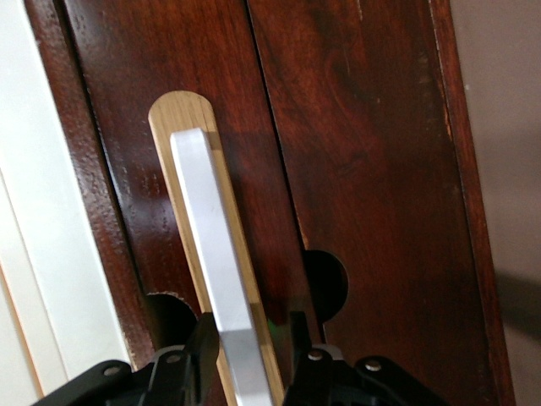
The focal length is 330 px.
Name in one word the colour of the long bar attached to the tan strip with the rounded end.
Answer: white
Give the depth of the single white handle at 221,279 relative to the camera. Answer in inches.
Answer: The depth is 5.3 inches.
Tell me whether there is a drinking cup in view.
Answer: no
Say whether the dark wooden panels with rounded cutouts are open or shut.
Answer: shut
